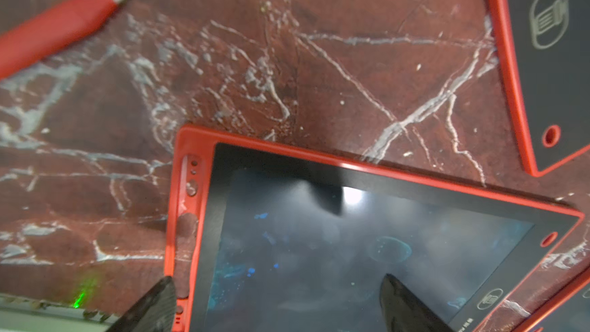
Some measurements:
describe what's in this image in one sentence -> Several red-framed tablets with dark faces and part of a red pen-like object lie on a reddish-brown surface with white veins, with dark gripper tips at the bottom edge.
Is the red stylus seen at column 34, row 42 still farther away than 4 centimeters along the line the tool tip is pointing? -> no
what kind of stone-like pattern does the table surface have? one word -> Marbled
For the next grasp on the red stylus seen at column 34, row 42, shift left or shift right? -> left
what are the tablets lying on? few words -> a reddish-brown veined surface
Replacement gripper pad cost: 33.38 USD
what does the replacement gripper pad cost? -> 33.38 USD
